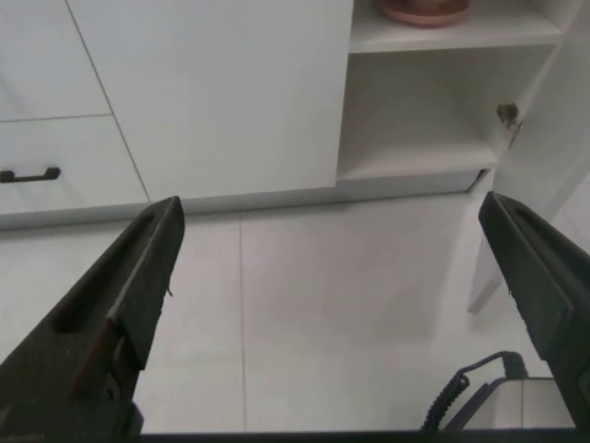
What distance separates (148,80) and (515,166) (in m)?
0.74

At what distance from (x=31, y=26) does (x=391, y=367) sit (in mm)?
782

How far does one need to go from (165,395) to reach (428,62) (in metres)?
1.06

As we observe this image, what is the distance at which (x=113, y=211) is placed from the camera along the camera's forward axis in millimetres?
912

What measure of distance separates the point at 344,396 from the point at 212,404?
0.760 ft

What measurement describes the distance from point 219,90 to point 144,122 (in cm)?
14.3

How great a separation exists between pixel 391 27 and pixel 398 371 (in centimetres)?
60.7

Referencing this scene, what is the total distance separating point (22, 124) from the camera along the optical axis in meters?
0.68

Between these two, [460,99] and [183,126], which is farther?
[460,99]

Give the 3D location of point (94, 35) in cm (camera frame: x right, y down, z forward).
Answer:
(-28.5, -26.4, 57.7)

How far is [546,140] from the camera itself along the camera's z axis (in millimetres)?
748

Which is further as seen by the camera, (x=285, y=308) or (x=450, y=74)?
(x=450, y=74)

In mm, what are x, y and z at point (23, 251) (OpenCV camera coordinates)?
(-599, 67, 896)

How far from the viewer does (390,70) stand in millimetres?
1129

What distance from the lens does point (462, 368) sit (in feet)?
2.39

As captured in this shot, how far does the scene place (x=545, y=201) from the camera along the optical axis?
0.78 meters

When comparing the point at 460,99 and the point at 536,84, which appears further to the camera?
the point at 460,99

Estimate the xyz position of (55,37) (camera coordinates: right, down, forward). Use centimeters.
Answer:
(-33.6, -25.9, 57.3)

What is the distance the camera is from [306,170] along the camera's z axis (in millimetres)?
836

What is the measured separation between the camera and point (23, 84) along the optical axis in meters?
0.62

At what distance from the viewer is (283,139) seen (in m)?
0.77
